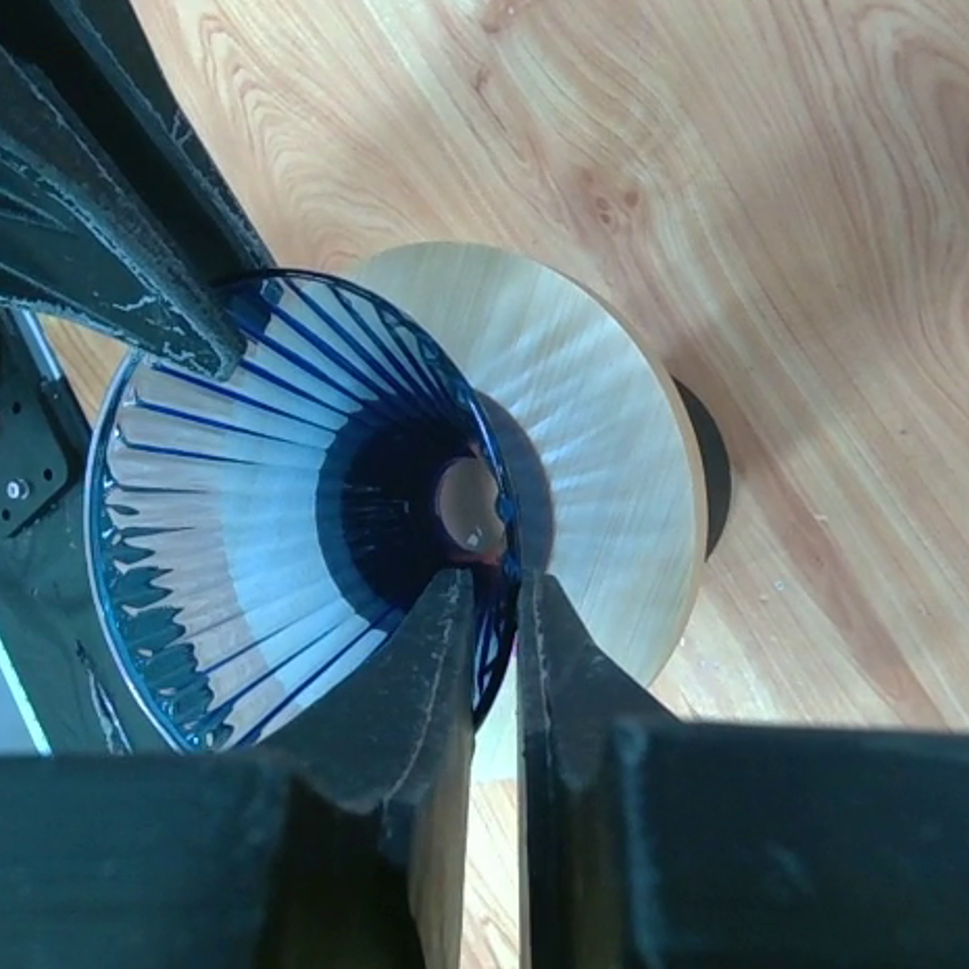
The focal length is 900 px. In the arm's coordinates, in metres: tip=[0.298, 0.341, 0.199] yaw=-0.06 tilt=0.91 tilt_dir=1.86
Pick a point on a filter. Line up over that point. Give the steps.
Filter: at (296, 482)
Going straight down, the gripper lands at: (691, 510)
Offset right in the picture ~ -0.056 m
Offset up in the picture ~ 0.016 m
Picture right, in the arm's axes = (cos(yaw), sin(yaw)) = (cos(-0.06), sin(-0.06)) = (0.998, -0.060)
Picture up, in the arm's axes = (-sin(yaw), cos(yaw)) = (0.060, 0.998)
Move = offset right * picture right + offset up * picture up = -0.056 * (0.998, -0.060) + 0.016 * (0.060, 0.998) = (-0.055, 0.019) m
Goal = tip + move = (0.298, 0.341) + (-0.055, 0.019) = (0.243, 0.360) m
Distance to move = sqrt((-0.055)**2 + 0.019**2) = 0.058 m
Lined up before moving (within 0.02 m)? 0.058 >= 0.02, so no
